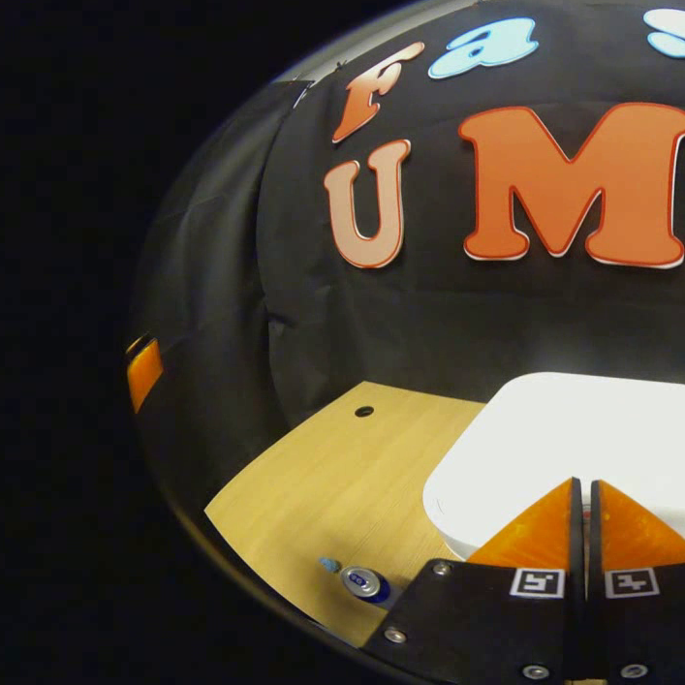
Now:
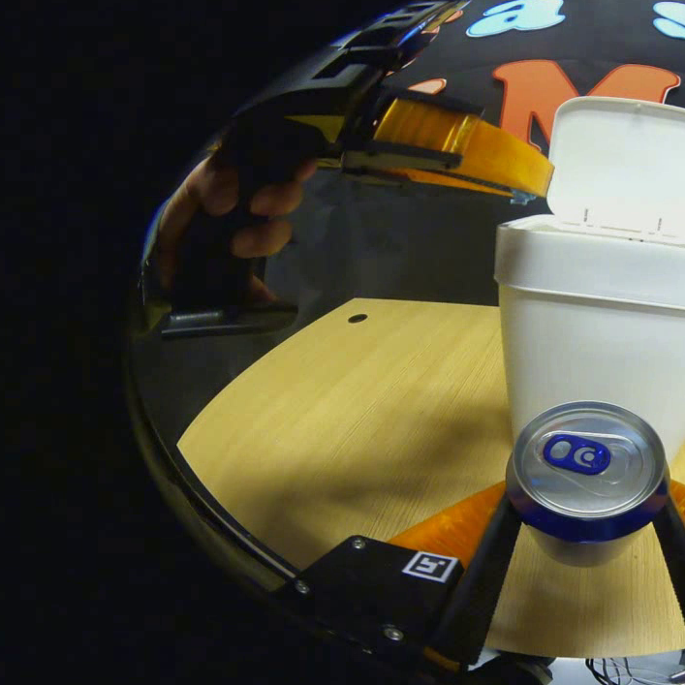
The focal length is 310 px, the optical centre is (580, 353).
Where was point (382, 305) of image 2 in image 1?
[389, 395]
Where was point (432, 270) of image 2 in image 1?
[434, 366]
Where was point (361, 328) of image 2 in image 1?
[369, 424]
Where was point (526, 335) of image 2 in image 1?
hidden
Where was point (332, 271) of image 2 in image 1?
[336, 355]
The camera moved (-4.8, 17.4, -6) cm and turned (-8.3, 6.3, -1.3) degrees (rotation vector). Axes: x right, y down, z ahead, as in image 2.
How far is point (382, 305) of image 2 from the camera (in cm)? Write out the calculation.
Same point in image 1: (389, 395)
Lens distortion: too large to triangulate
Depth by eye ~ 74.9 cm
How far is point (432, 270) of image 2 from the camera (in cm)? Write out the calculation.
Same point in image 1: (434, 366)
Lens distortion: too large to triangulate
Depth by eye ~ 71.3 cm
